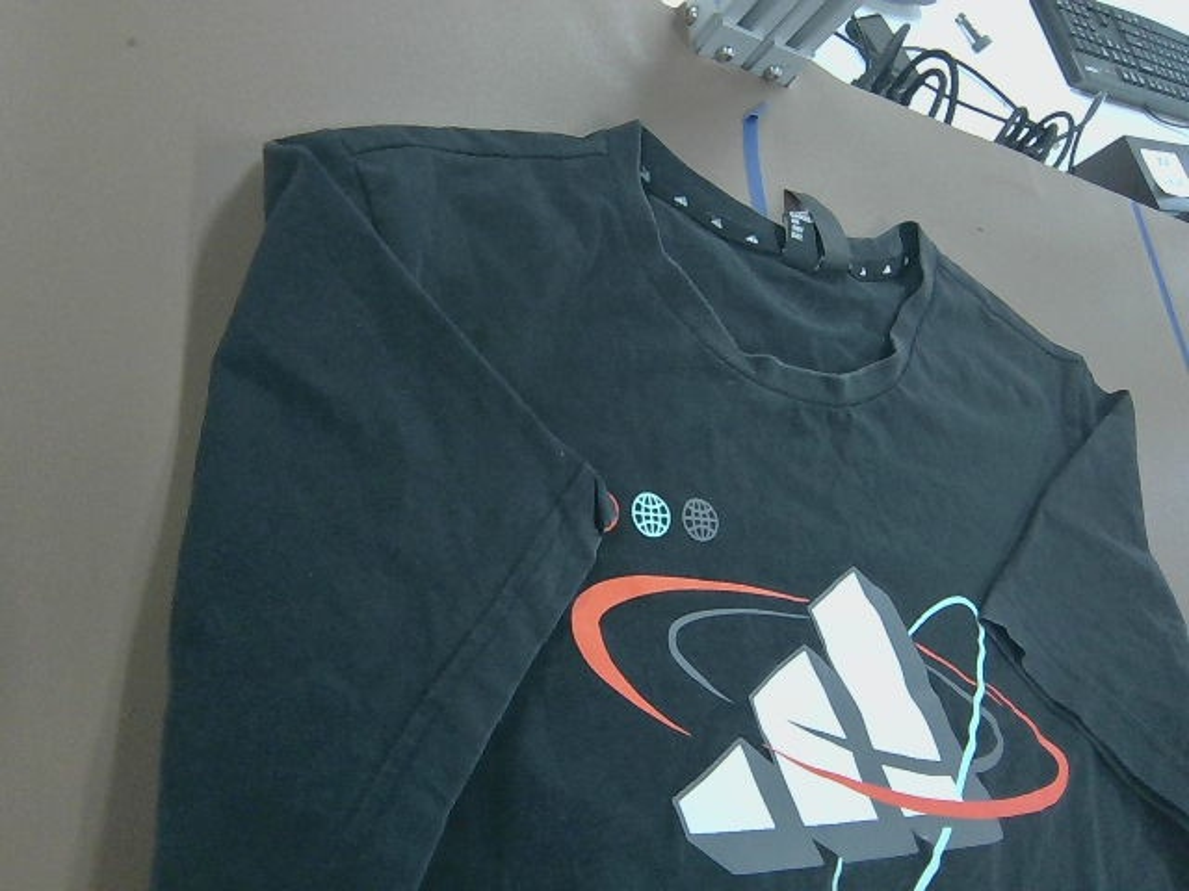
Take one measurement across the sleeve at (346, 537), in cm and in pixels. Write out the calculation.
True span ≈ 12.8 cm
Opposite edges: (189, 510), (581, 578)
Apparent span = √((581 - 189)² + (578 - 510)²) = 398 px
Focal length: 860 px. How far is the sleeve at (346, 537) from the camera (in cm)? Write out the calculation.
Depth = focal length × true span / apparent span = 860 × 12.8 / 398 = 27.7 cm
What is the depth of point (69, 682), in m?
0.226
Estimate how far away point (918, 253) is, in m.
0.469
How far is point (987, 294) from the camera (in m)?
0.500
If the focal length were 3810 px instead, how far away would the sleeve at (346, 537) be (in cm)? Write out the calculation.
Depth = focal length × true span / apparent span = 3810 × 12.8 / 398 = 122.5 cm
